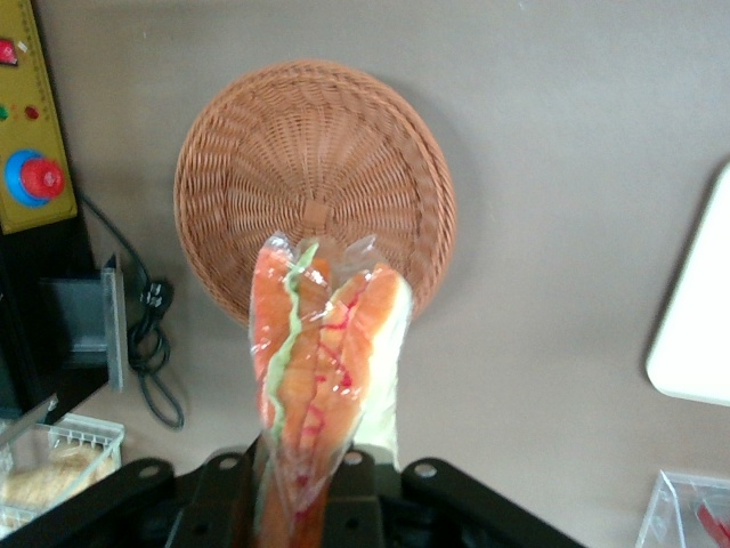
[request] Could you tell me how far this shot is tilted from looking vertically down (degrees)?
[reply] 21
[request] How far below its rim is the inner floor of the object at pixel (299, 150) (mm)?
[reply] 40
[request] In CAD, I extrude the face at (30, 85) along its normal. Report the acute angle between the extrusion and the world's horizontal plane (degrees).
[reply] 2
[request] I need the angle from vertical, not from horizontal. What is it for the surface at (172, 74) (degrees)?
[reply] 90
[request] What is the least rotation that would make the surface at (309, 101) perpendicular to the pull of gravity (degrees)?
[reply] 50
